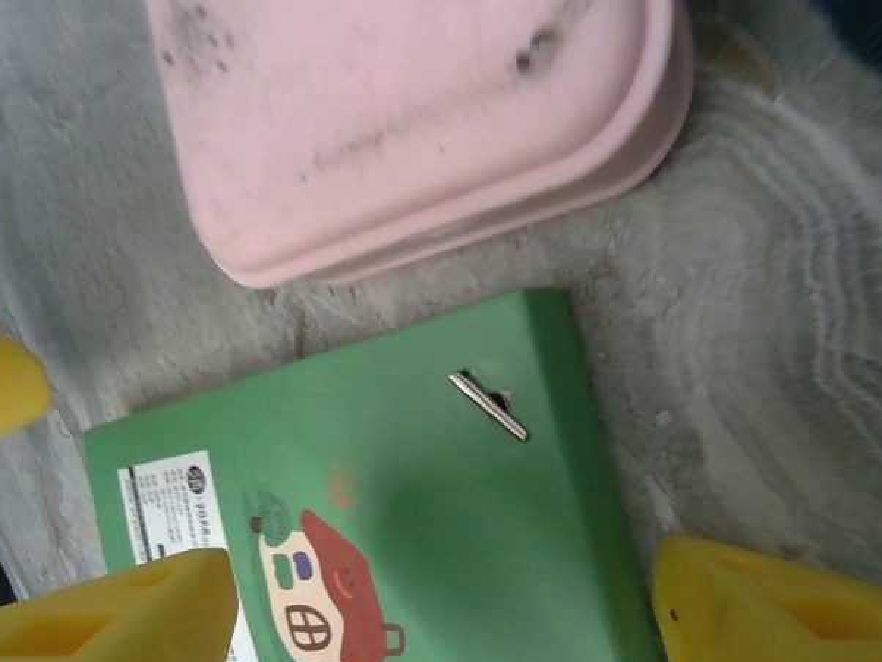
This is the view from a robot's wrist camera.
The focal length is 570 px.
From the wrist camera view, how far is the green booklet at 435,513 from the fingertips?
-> 1.0 cm.
